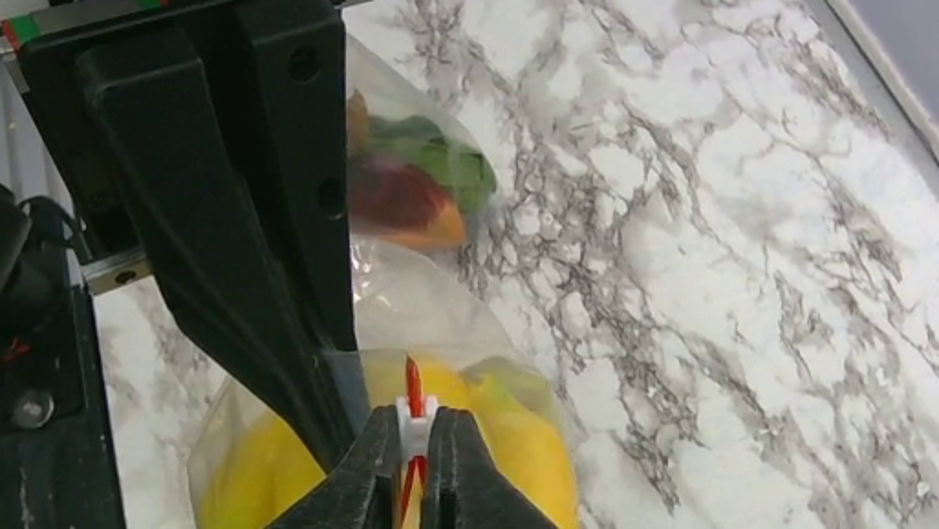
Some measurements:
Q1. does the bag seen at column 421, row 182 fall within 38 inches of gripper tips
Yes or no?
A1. yes

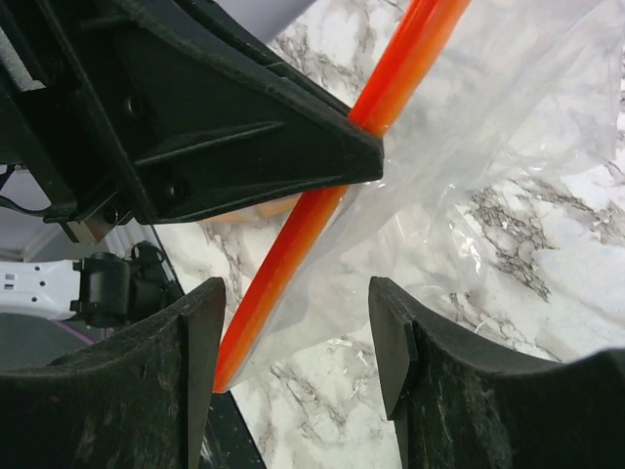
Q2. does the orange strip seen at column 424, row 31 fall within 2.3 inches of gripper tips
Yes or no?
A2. no

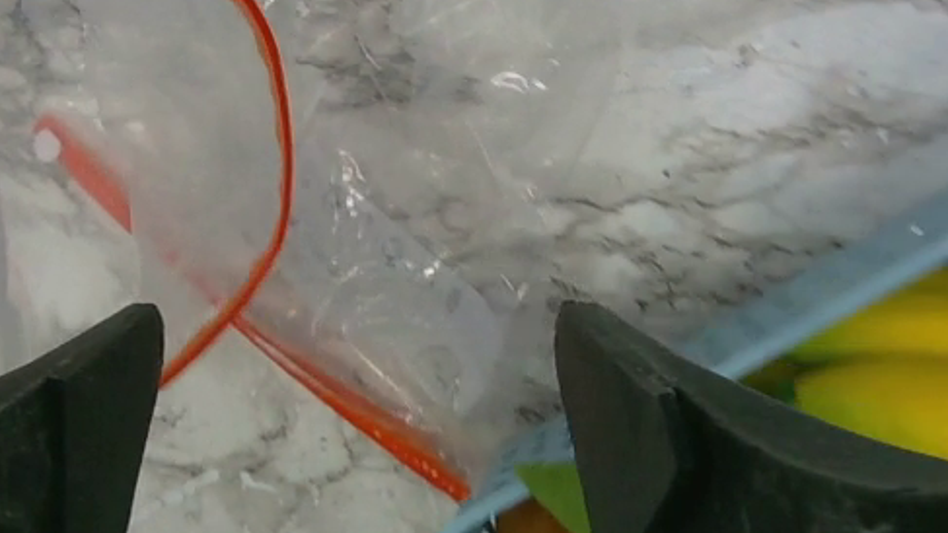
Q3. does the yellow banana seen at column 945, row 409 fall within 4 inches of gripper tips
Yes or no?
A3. no

